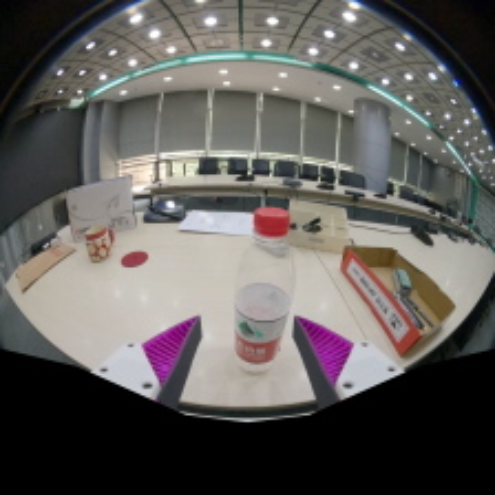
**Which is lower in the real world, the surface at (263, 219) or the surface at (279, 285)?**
surface at (279, 285)

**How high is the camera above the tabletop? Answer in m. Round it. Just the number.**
0.27

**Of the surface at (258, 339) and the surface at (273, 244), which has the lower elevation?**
surface at (258, 339)

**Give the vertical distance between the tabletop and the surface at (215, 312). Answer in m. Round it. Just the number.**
0.00

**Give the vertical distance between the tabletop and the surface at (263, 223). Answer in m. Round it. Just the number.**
0.22

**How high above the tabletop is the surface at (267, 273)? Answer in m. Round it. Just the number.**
0.18

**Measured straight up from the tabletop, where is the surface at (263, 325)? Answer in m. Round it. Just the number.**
0.12

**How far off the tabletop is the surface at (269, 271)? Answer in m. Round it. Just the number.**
0.18

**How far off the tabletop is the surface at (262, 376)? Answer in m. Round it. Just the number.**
0.00

